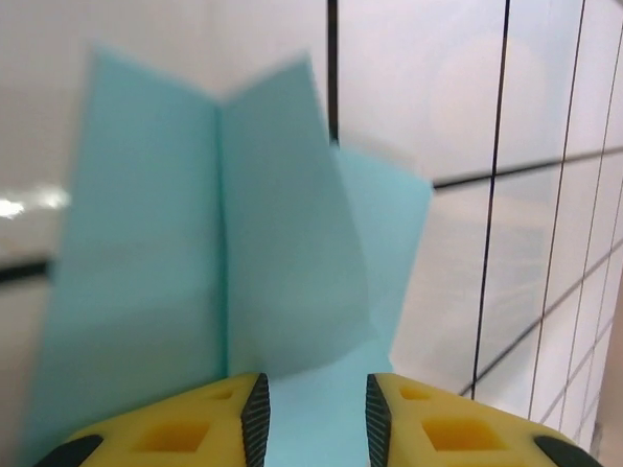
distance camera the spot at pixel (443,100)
Roughly 137 millimeters from the viewpoint.
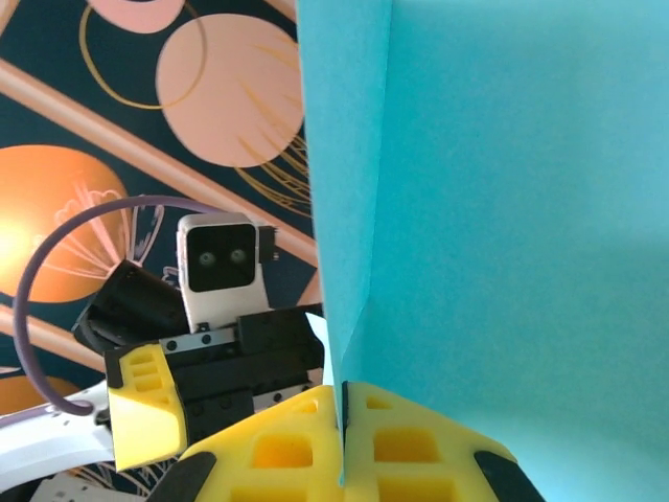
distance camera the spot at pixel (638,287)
Roughly 138 millimeters from the viewpoint.
